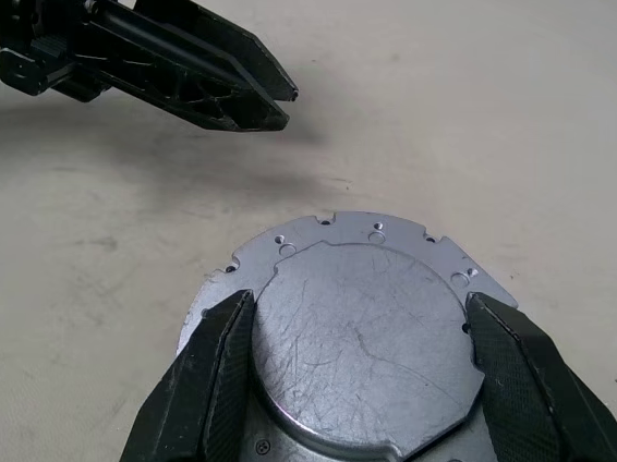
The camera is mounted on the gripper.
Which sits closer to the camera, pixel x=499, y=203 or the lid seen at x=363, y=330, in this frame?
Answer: lid seen at x=363, y=330
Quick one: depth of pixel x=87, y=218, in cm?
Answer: 15.5
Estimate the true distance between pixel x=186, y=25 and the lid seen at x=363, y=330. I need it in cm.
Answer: 13.5
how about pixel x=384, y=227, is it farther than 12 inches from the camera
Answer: nope
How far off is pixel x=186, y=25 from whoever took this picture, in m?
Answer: 0.166
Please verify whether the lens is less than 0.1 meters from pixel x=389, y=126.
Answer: nope
